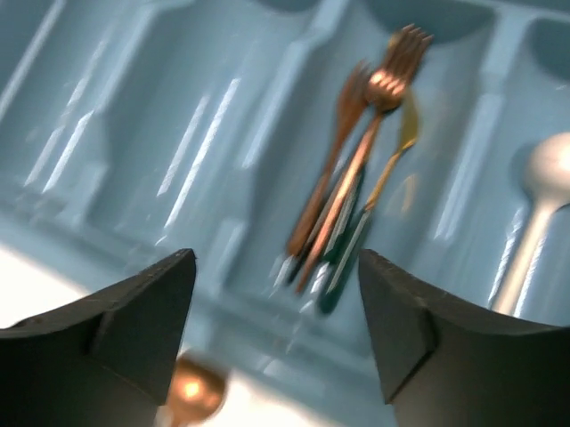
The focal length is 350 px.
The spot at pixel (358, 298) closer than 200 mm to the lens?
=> no
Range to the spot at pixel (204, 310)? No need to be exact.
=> About 19 cm.
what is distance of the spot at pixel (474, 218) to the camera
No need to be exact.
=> 23 cm.
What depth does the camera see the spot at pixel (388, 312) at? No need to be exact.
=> I'd say 11 cm.
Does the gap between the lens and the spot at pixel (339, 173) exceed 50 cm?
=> no
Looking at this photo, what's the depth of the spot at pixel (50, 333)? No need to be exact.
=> Around 6 cm.
